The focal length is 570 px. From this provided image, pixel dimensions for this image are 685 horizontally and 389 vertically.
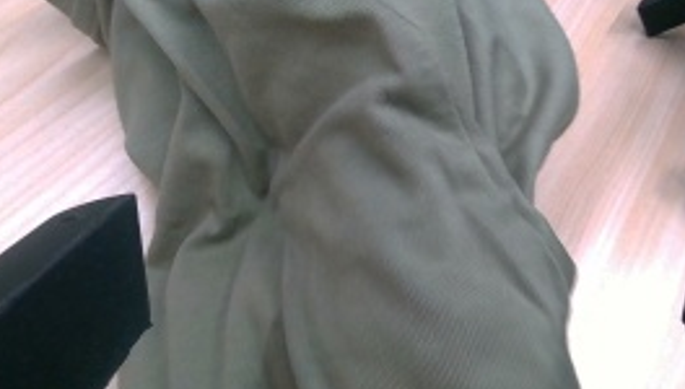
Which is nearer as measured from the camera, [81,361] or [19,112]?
[81,361]

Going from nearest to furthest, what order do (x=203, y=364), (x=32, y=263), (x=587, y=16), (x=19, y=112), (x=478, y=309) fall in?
1. (x=32, y=263)
2. (x=478, y=309)
3. (x=203, y=364)
4. (x=19, y=112)
5. (x=587, y=16)

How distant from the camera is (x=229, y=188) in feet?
0.529

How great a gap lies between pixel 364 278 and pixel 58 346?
0.052 m

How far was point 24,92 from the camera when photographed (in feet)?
0.713

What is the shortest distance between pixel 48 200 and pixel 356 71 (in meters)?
0.134

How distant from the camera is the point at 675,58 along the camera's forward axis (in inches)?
10.75

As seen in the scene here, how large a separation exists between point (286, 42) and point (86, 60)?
137mm

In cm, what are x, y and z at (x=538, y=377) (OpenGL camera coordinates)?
(3.2, -3.0, -9.2)

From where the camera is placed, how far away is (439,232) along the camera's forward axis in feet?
0.336

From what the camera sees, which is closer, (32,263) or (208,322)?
(32,263)

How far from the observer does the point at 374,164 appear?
0.363 ft

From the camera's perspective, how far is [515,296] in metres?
0.098

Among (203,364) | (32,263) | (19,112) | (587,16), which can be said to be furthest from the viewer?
(587,16)

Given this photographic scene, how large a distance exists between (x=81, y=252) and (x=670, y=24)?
29.1cm

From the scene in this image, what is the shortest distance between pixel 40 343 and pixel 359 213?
0.059m

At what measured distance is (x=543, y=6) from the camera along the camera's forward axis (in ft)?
0.595

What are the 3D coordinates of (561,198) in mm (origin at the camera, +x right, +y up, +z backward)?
(89, -2, -224)

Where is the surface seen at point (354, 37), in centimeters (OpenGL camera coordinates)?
(0.3, 3.3, -11.6)

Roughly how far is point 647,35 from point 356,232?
243mm

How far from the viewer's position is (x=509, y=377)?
92 millimetres

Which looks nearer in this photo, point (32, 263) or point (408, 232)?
point (32, 263)

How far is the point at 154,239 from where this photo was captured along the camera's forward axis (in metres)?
0.173
